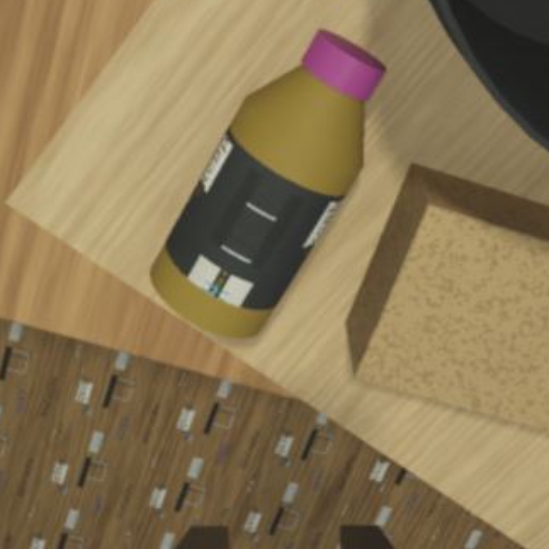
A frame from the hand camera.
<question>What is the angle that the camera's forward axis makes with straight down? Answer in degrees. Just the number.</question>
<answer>27</answer>
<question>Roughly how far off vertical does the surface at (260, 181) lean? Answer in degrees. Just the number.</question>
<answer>69</answer>
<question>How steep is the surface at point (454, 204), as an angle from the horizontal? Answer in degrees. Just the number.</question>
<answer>89</answer>
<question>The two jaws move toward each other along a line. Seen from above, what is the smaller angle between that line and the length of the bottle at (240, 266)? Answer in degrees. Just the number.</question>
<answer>61</answer>
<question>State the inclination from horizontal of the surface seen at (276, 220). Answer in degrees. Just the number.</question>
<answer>6</answer>
